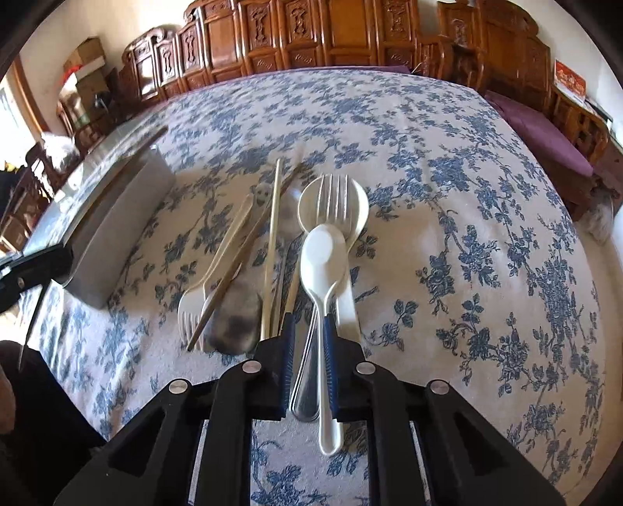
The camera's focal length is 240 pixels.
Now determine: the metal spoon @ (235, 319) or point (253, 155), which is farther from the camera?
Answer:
point (253, 155)
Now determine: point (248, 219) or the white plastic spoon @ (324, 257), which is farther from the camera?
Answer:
point (248, 219)
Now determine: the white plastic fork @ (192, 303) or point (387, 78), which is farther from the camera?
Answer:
point (387, 78)
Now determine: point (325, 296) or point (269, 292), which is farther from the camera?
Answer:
point (269, 292)
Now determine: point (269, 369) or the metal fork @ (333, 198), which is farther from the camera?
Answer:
metal fork @ (333, 198)
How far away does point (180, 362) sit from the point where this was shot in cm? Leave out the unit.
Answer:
15
